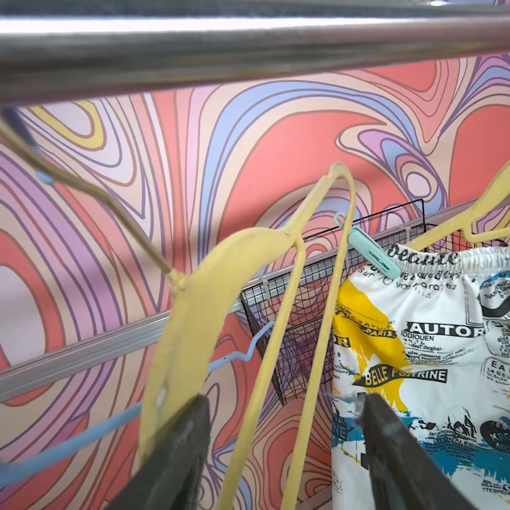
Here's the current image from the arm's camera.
<question>In terms of the image's left and right, which way does the mint clothespin at (x=361, y=241) go to reach the printed shorts at (x=497, y=344)?</question>
<answer>right</answer>
<question>do the fingertips overshoot the printed shorts at (x=497, y=344) when the gripper goes 70 mm forward? Yes or no?</question>
<answer>no</answer>
<question>In image coordinates, must the printed shorts at (x=497, y=344) move up or down to reach the mint clothespin at (x=361, y=241)?</question>
<answer>up</answer>
